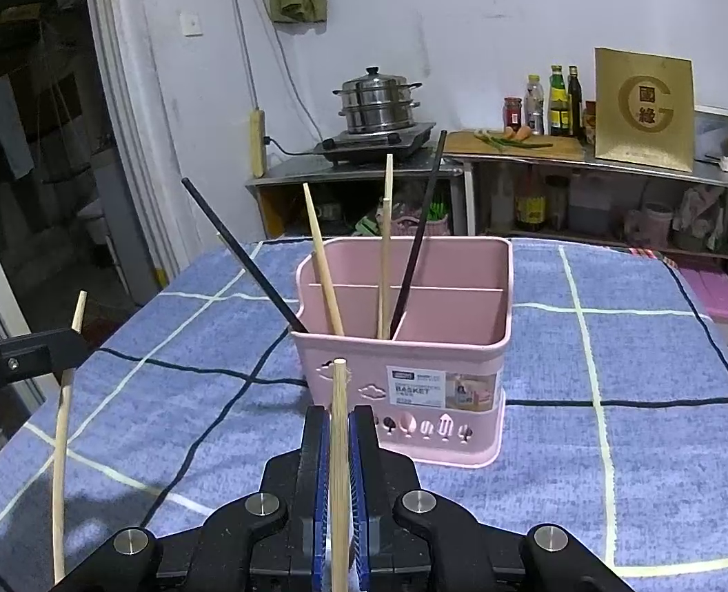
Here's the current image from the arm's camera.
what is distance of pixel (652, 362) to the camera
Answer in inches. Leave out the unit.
13.5
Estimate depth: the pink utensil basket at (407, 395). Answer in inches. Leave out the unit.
11.0
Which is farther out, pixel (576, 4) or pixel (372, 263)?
pixel (576, 4)
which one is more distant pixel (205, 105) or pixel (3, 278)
pixel (205, 105)
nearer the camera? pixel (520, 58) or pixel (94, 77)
pixel (520, 58)
